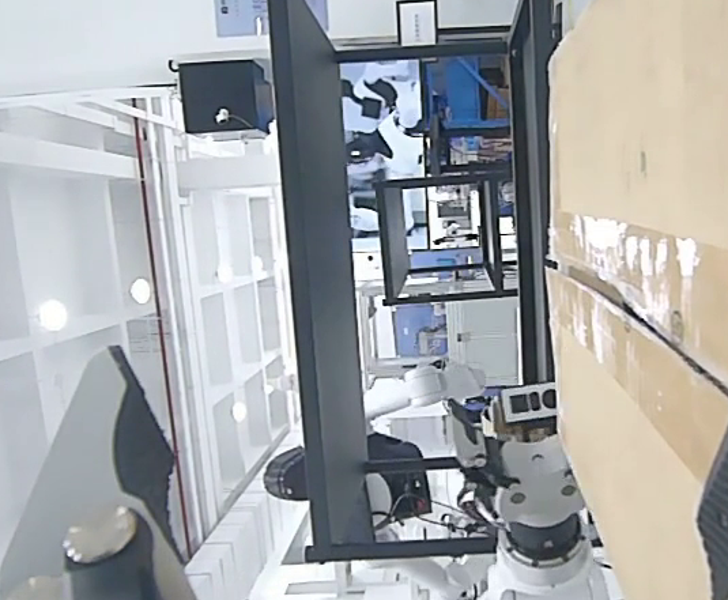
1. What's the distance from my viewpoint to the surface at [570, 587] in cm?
49.7
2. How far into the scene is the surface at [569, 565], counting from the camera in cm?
49.3
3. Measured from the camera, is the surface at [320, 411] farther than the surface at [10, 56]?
Nope
